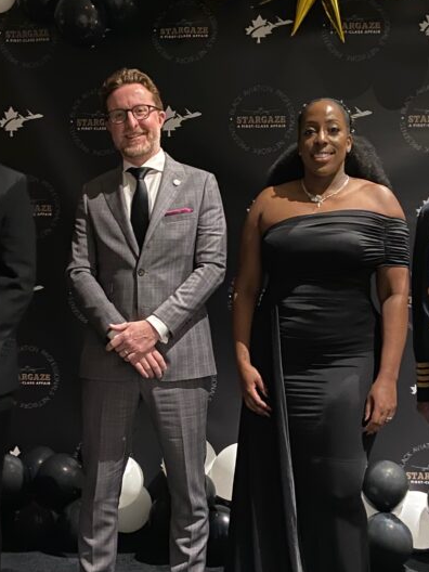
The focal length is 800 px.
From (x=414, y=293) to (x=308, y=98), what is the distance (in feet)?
5.16

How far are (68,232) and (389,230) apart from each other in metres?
2.05

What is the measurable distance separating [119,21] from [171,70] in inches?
16.7

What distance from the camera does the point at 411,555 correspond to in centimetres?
379

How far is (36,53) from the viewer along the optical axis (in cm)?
421

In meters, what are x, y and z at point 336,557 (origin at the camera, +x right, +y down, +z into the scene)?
(0.42, 0.92, 2.67)

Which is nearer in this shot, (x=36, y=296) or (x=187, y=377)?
(x=187, y=377)

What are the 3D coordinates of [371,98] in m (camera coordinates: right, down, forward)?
(0.79, -0.94, 4.06)

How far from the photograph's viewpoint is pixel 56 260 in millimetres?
4272

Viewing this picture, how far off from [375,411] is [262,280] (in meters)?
0.61

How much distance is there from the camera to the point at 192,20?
410 centimetres

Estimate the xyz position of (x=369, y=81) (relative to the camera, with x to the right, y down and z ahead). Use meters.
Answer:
(0.78, -1.02, 4.05)

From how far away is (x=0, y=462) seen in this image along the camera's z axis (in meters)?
2.86

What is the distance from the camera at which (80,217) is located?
118 inches

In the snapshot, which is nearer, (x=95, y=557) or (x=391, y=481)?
(x=95, y=557)

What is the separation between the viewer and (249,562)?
9.18ft

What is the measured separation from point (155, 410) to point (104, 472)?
0.31 meters

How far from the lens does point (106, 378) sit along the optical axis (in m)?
2.88

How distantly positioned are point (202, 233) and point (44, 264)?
159 cm

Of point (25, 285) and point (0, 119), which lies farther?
point (0, 119)

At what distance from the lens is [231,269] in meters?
4.16
